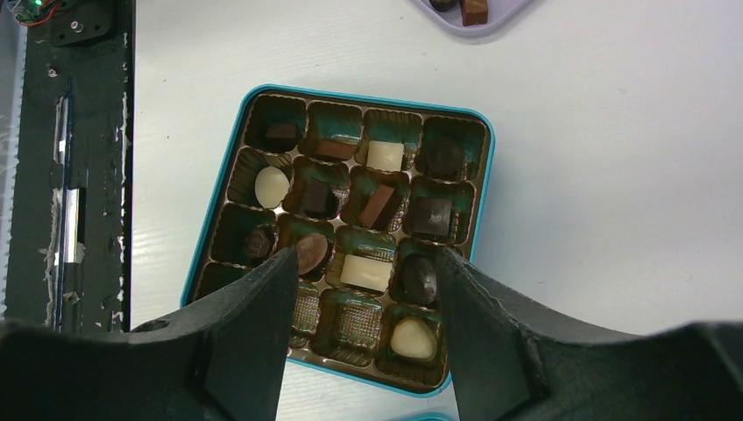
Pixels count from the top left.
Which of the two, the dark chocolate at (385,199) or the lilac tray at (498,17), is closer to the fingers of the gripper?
dark chocolate
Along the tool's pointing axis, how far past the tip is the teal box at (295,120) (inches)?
6.2
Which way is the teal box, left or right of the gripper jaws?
left
